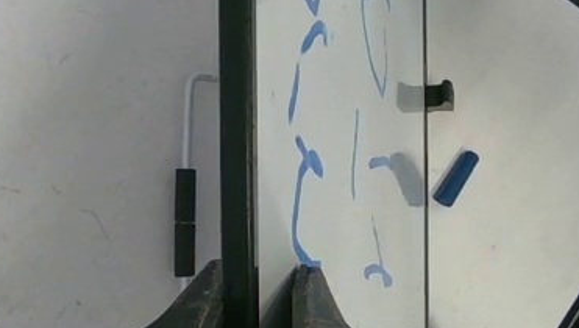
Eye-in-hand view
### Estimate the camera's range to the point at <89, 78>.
I'd estimate 314 millimetres.

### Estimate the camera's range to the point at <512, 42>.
I'd estimate 473 millimetres.

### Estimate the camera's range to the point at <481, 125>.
I'd estimate 454 millimetres.

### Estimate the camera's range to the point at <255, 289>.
I'd estimate 115 millimetres.

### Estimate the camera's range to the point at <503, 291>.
I'd estimate 462 millimetres.

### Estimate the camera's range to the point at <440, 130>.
I'd estimate 433 millimetres.

